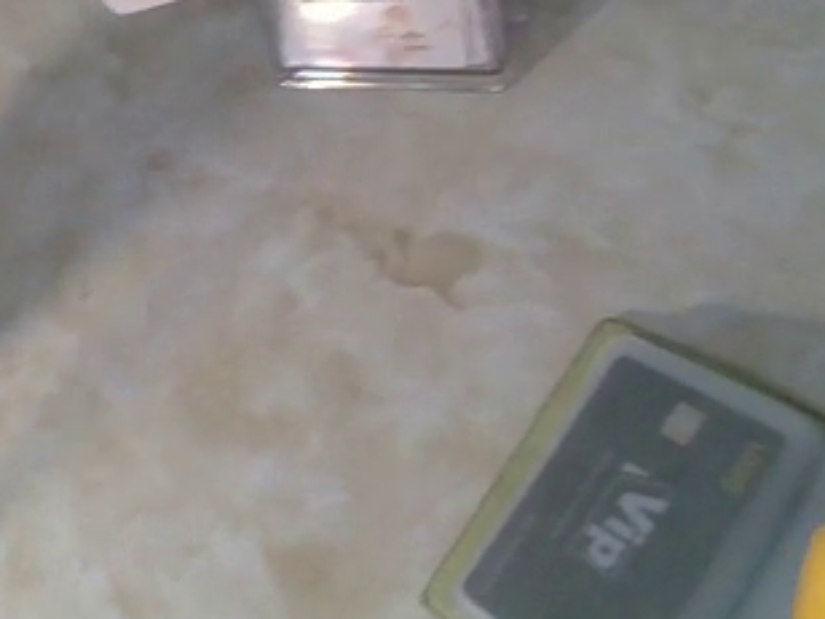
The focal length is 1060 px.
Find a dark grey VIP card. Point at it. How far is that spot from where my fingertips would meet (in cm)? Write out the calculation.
Where the fingertips would meet: at (283, 581), depth ~ 9.3 cm
Dark grey VIP card: at (601, 558), depth ~ 28.7 cm
Forward = object depth - fingertip depth = 28.7 - 9.3 = 19.4 cm
Right of the fingertips ~ 8.8 cm
Down from the fingertips ~ 6.8 cm
Total distance = sqrt(forward**2 + right**2 + down**2) = sqrt(19.4**2 + 8.8**2 + 6.8**2) = 22.4 cm
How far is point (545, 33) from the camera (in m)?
0.412
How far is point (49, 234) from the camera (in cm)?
48.1
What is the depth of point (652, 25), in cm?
39.0
